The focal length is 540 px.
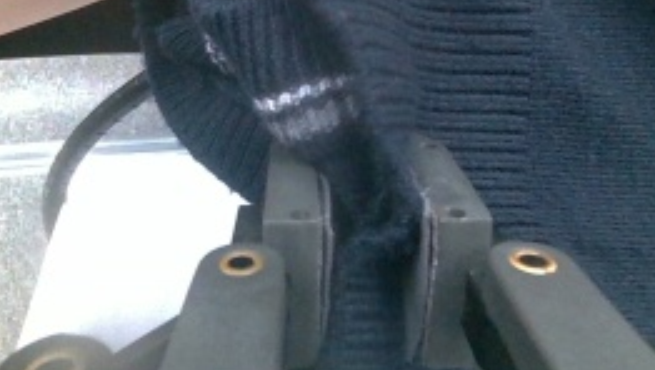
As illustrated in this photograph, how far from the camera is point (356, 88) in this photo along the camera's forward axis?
0.091m

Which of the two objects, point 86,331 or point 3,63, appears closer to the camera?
point 86,331

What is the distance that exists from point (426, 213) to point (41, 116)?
1380mm

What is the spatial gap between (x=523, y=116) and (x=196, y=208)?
19.2 centimetres

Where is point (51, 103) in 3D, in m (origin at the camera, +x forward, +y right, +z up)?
(1.283, -0.677, 0.199)

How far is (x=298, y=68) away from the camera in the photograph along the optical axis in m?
0.092

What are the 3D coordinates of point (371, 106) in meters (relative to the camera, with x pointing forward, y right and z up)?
(0.091, 0.007, 0.013)

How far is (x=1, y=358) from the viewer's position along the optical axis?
2.942ft

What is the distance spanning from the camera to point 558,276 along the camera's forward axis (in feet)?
0.232

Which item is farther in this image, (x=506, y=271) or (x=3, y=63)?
(x=3, y=63)

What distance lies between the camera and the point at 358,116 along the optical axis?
9.1cm

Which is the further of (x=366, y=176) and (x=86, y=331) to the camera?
(x=86, y=331)

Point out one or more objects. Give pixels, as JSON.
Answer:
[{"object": "sweater", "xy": [573, 33]}]

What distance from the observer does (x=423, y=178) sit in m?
0.087

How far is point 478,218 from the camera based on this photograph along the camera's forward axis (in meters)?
0.077

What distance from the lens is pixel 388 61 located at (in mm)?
96

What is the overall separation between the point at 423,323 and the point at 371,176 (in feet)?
0.083

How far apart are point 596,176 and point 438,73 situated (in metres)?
0.059
